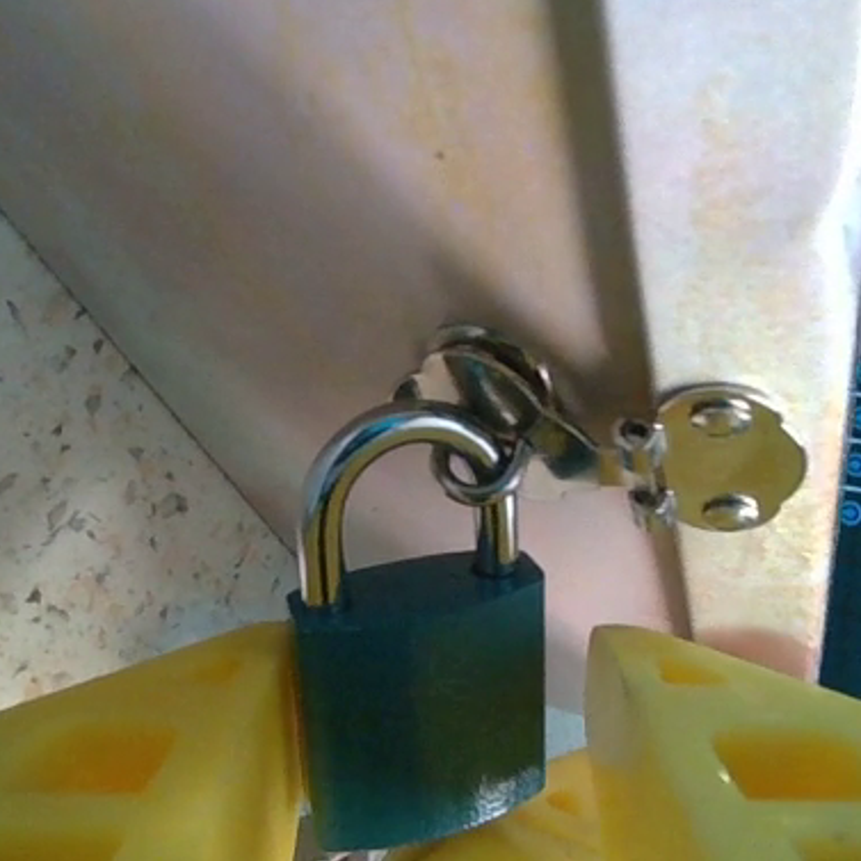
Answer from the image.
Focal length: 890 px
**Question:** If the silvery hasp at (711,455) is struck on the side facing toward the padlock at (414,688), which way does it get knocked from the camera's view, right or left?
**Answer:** right

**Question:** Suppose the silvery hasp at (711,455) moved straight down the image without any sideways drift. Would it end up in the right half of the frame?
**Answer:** yes

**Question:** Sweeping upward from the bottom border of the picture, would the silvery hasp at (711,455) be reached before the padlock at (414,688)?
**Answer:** no

